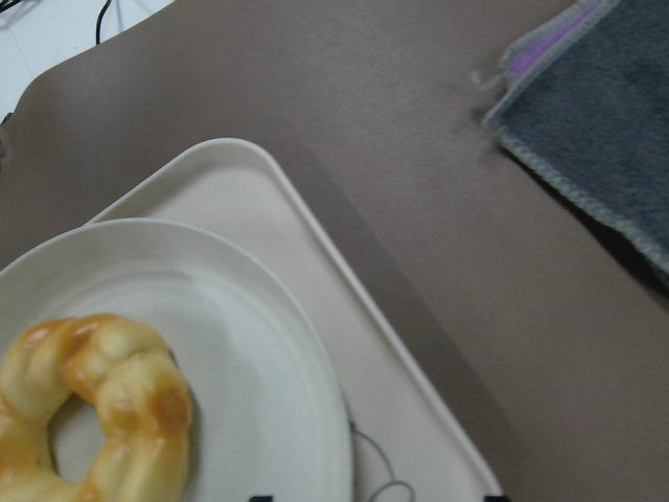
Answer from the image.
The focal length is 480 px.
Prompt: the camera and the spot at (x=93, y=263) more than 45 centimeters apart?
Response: no

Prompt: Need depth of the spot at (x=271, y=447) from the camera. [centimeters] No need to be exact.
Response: 18 centimeters

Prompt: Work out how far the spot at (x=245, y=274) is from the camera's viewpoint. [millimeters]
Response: 200 millimeters

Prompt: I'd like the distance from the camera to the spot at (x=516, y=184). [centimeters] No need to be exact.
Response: 21 centimeters

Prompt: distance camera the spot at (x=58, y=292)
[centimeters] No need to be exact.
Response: 22 centimeters

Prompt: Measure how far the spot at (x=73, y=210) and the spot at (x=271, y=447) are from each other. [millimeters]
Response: 162 millimeters

